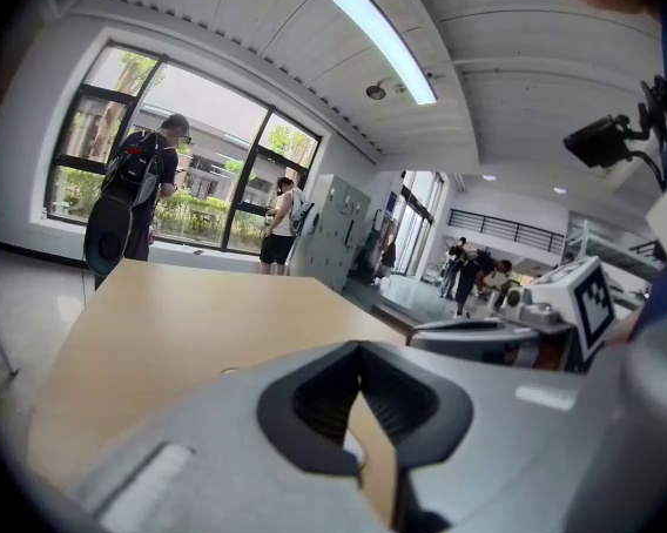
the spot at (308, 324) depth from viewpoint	0.60 metres.
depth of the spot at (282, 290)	0.81 metres.
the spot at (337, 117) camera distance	2.08 metres.
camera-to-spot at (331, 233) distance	2.44 metres.
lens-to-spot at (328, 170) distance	2.50 metres.
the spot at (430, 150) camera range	2.21 metres.
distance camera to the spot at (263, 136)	1.96 metres.
